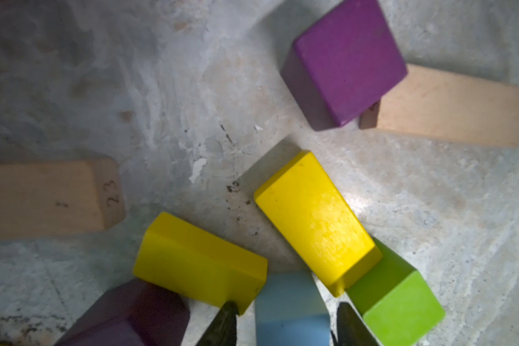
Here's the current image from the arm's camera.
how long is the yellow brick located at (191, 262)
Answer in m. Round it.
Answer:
0.05 m.
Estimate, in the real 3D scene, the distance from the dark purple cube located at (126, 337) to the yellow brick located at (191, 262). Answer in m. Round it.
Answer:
0.03 m.
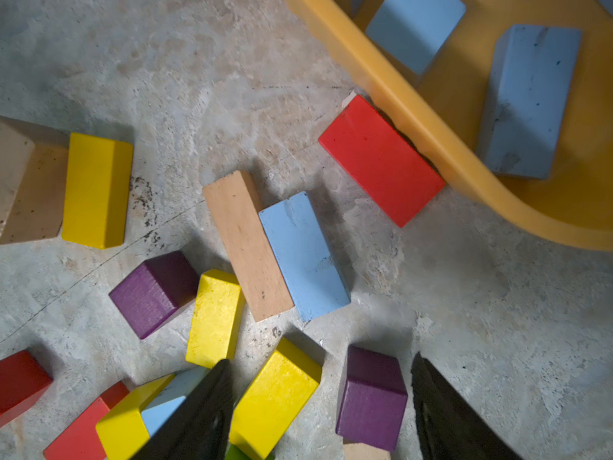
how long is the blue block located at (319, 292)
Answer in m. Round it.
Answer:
0.06 m.
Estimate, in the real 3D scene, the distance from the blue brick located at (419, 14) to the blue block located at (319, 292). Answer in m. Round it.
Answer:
0.12 m.
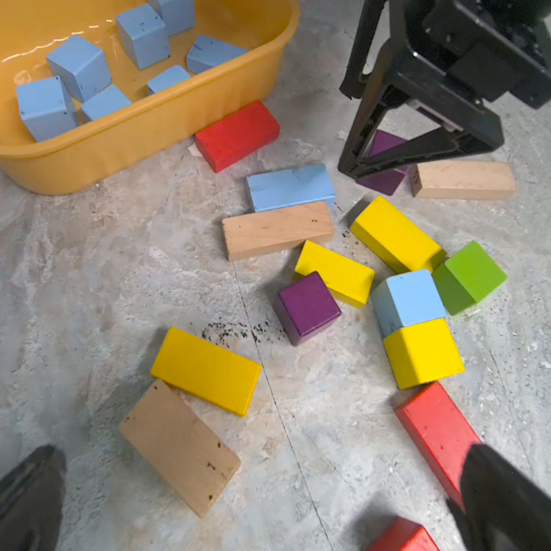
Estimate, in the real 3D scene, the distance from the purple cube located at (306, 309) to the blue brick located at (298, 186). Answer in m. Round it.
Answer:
0.09 m.
